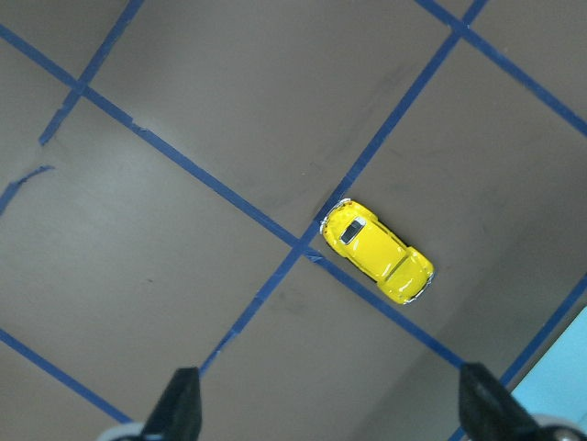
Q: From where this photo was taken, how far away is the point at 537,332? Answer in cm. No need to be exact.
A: 41 cm
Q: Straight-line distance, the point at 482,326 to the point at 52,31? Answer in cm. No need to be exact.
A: 48 cm
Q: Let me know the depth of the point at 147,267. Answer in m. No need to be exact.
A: 0.40 m
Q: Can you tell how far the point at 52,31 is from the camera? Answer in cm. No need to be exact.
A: 38 cm
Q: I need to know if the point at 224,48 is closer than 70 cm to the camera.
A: yes
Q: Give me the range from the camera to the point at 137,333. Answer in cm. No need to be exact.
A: 41 cm
